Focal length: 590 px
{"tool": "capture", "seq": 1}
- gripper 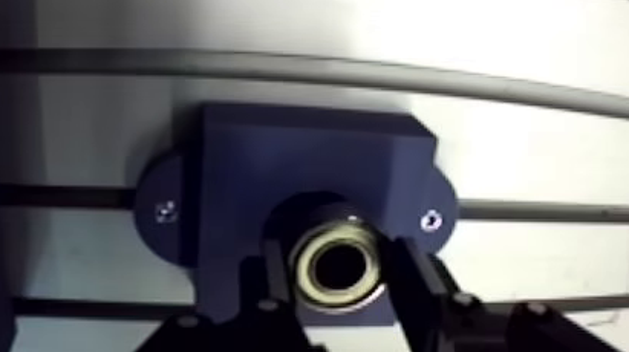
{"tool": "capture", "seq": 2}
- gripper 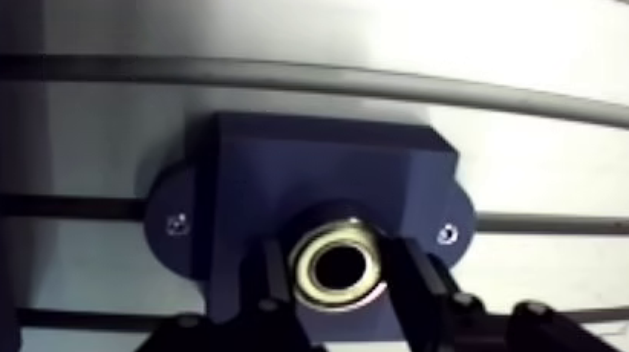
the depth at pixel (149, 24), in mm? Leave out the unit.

170

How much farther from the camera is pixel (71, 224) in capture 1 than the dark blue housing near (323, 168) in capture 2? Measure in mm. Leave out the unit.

27

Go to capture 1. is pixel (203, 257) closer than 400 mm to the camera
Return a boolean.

True

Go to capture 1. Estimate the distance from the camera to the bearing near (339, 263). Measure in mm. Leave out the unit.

182

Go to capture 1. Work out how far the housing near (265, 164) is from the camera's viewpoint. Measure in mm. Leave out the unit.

178

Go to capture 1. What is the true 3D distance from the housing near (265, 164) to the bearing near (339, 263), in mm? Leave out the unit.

38

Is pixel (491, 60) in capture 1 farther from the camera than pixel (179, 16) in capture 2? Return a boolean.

True

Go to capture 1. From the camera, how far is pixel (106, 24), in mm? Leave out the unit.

175

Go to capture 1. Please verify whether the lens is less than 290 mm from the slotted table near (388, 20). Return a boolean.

True

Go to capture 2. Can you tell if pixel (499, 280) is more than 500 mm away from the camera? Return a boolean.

False

